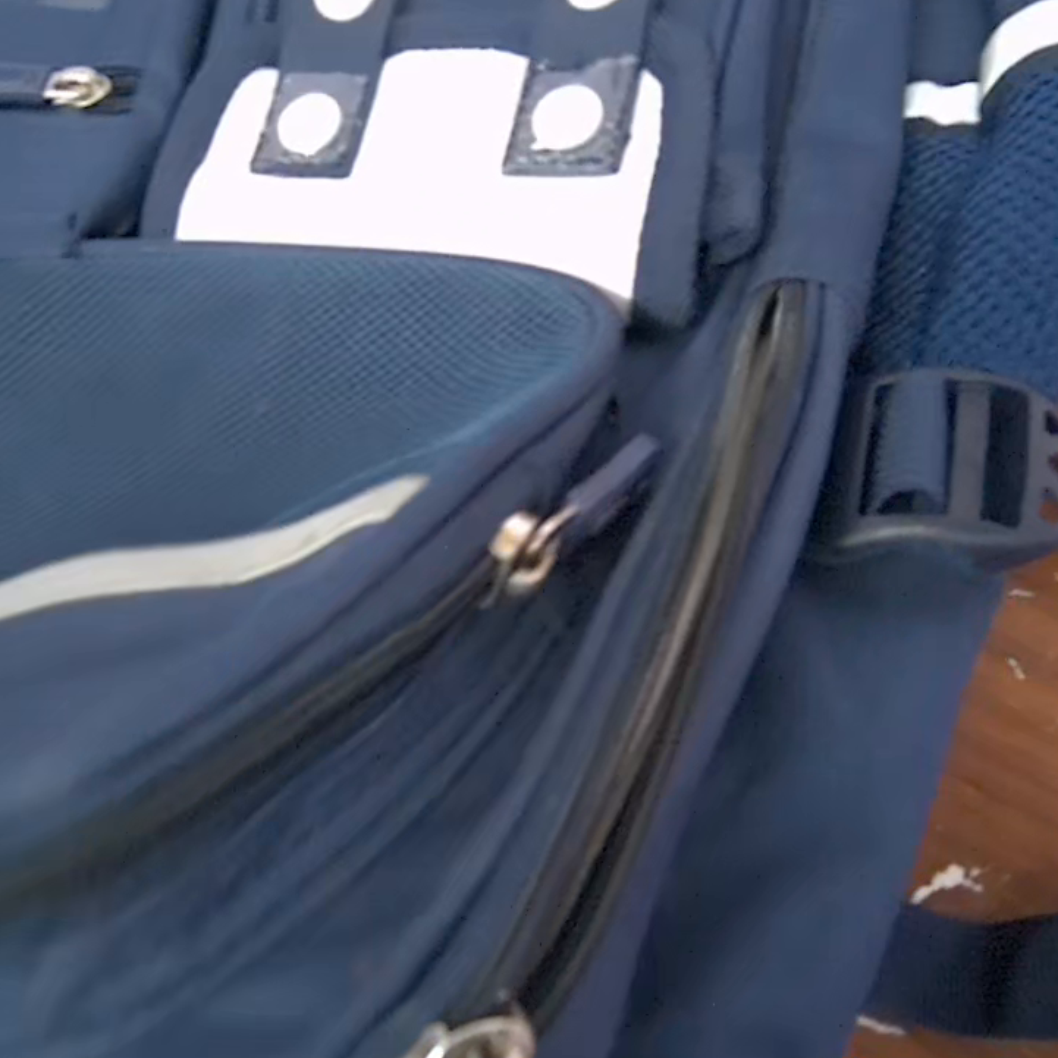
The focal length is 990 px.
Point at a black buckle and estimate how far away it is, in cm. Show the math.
Position in the image: (958, 465)
Edges: (953, 551), (961, 372)
Size in the image = sqrt((961 - 953)^2 + (551 - 372)^2) = 179 px
True size: about 2.7 cm
Distance from the camera = focal length * true size / size in the image = 990 * 2.7 / 179 = 14.9 cm
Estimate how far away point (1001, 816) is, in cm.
22.1
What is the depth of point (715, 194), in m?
0.154
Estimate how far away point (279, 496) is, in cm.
12.3
